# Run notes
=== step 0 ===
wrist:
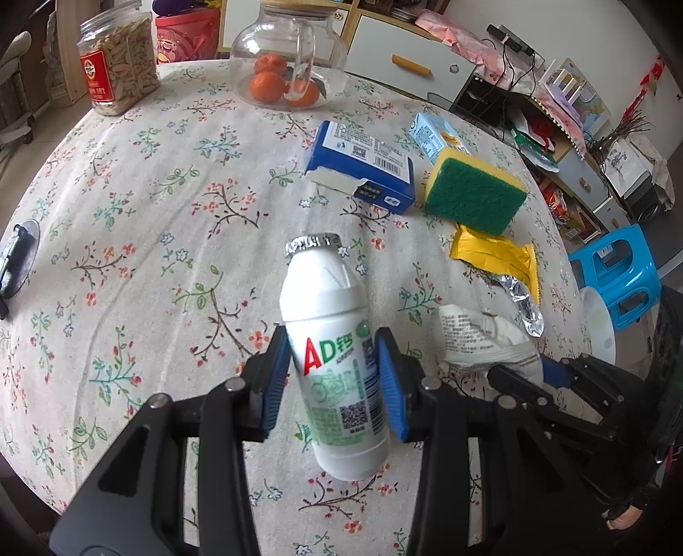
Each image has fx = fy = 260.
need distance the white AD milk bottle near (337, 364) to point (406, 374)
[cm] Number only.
2.7
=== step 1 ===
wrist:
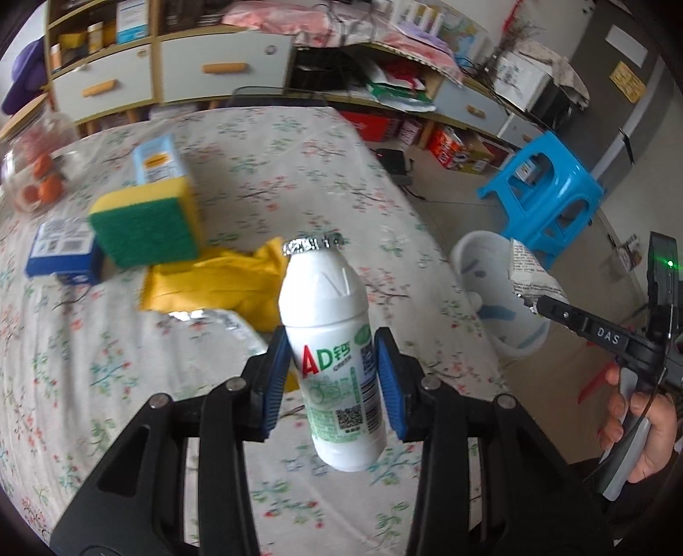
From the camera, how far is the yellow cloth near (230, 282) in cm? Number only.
17.9
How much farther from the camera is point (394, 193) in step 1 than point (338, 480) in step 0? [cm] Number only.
18.7
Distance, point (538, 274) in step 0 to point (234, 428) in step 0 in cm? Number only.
33.6
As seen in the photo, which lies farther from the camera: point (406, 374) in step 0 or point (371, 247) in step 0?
point (371, 247) in step 0
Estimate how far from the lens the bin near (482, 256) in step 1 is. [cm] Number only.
37.1
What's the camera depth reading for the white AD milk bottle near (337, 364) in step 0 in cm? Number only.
9.7
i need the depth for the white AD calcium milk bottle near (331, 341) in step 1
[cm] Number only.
9.7
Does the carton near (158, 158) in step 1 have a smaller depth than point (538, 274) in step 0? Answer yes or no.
Yes
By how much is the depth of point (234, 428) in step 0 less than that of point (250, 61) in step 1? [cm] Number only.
46.4
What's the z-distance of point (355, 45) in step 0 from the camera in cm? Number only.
54.0
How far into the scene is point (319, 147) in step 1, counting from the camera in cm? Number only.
31.6
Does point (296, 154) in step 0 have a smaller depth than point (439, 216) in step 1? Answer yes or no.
Yes
